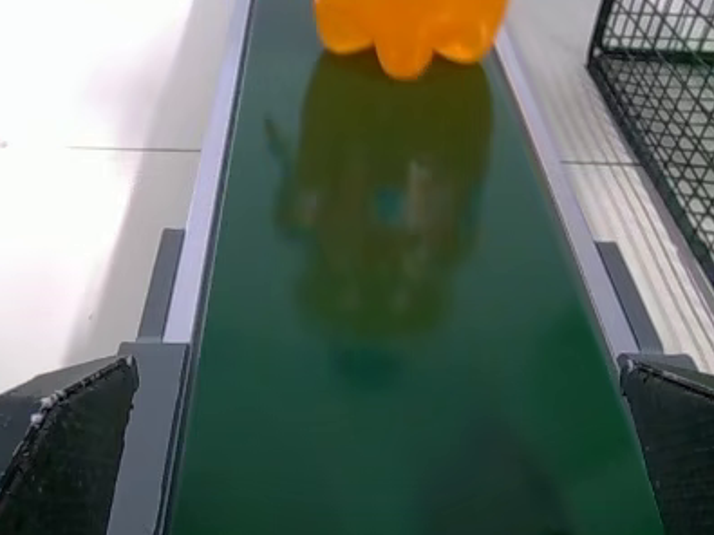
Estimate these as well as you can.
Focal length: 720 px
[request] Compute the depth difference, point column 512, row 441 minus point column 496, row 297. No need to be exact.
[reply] About -3 centimeters
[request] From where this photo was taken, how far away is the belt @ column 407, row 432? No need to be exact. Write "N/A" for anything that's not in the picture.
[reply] About 13 centimeters
